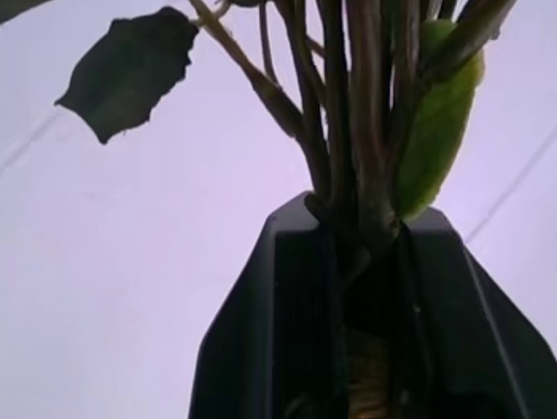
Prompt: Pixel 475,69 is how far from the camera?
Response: 3.2 inches

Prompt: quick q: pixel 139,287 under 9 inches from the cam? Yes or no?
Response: No

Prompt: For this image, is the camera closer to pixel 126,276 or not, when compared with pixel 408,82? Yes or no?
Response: No

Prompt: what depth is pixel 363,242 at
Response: 3.2 inches

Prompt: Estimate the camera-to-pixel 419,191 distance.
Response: 3.2 inches

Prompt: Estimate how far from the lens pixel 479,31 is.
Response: 3.1 inches

